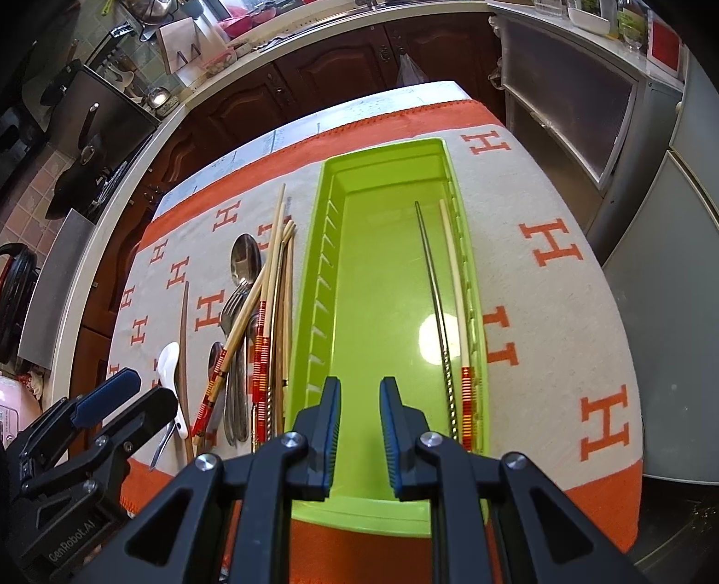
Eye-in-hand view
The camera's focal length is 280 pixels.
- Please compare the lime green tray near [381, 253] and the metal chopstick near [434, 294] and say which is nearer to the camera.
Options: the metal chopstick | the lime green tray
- the metal chopstick
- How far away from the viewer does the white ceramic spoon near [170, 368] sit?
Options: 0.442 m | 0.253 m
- 0.253 m
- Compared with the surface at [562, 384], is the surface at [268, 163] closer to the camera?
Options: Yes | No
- No
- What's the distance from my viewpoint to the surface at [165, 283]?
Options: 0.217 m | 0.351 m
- 0.351 m
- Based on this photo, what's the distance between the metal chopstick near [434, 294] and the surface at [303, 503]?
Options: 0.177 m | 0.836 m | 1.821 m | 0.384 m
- 0.177 m
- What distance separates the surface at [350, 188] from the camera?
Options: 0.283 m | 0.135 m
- 0.283 m
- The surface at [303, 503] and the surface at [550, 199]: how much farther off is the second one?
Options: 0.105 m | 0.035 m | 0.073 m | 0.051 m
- 0.073 m
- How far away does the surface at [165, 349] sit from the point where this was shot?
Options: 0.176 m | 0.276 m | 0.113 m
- 0.276 m
